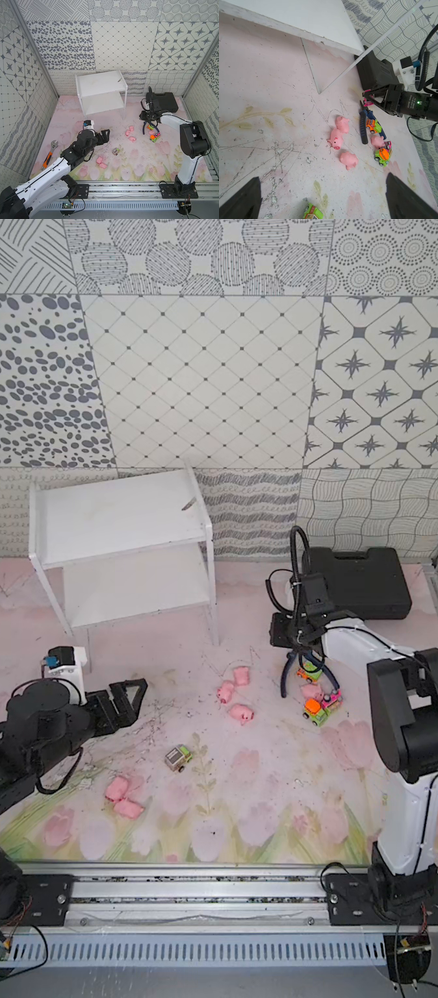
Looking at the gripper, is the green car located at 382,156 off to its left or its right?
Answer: right
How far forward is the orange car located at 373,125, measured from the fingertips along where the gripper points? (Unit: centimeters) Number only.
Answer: 30.8
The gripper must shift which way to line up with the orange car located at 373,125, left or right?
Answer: right
